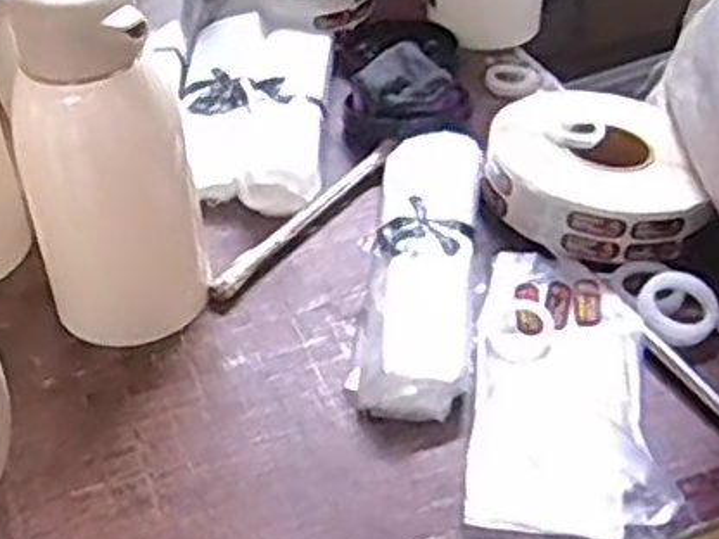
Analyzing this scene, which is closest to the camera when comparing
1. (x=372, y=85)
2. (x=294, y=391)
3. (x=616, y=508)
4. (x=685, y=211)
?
(x=616, y=508)

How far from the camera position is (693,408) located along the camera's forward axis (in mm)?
753

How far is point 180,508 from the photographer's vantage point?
68.7cm

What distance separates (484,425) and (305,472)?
0.138 meters

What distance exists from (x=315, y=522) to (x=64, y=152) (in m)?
0.319

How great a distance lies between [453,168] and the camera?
0.947 meters

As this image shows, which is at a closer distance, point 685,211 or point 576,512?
point 576,512

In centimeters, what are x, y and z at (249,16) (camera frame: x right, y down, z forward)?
(-12.5, -28.8, 113.7)

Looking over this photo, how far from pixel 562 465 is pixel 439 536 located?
4.03 inches

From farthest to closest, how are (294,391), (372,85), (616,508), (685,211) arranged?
(372,85)
(685,211)
(294,391)
(616,508)

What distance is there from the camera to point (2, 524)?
2.211 ft

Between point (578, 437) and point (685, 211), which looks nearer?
point (578, 437)

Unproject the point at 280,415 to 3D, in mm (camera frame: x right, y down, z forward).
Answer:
(-59, 109, 752)

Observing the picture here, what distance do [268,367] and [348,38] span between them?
19.55 inches

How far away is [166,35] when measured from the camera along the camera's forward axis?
1114mm

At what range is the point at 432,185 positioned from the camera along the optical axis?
932 mm

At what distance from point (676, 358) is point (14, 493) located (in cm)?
50.2

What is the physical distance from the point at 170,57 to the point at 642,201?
534 mm

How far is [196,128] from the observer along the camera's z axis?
999mm

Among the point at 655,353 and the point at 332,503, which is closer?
the point at 332,503

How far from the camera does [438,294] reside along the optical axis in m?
0.822

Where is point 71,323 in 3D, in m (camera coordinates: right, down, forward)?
(-0.237, 0.045, 0.813)

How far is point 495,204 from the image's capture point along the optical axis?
3.000 ft
